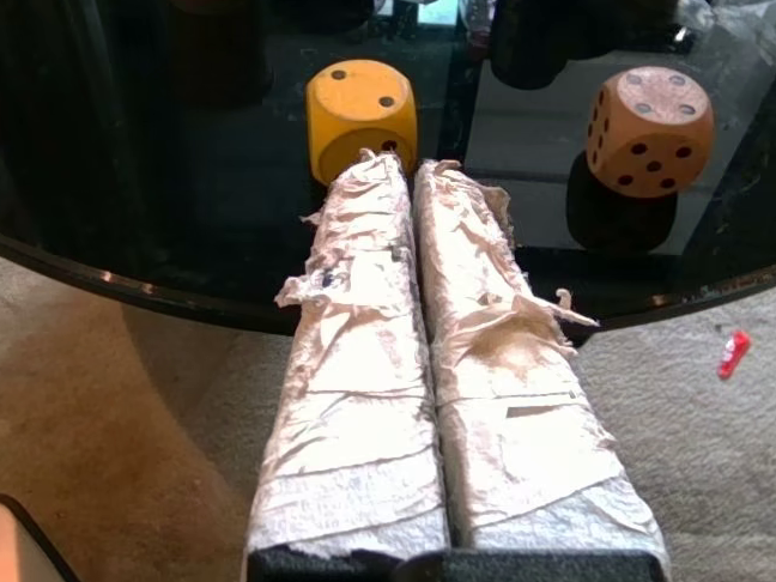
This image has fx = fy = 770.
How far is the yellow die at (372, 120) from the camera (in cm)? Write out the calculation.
Real size: about 5.4 cm
Endpoints: (306, 126), (417, 117)
Size in pixels = sqrt((417 - 306)^2 + (126 - 117)^2) = 111 px
Depth = focal length * real size / size in pixels = 770 * 5.4 / 111 = 37.5 cm
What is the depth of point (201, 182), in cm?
40.2
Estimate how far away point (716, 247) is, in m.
0.38
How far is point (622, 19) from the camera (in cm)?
50.3
